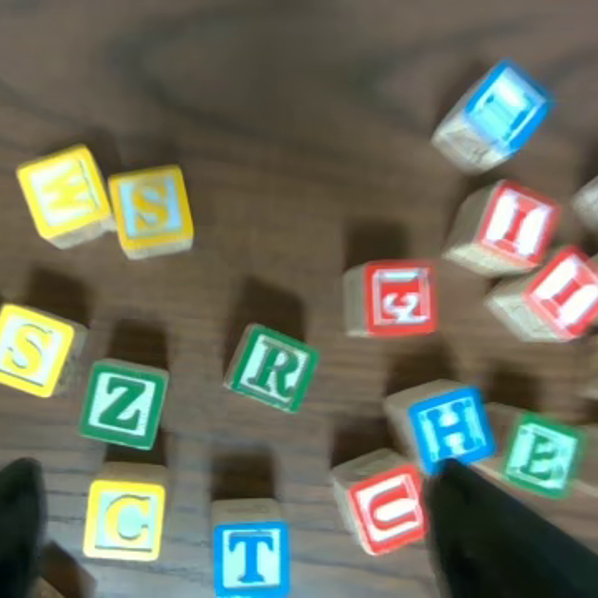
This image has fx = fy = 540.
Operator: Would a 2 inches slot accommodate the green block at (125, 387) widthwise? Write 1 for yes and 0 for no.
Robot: 1
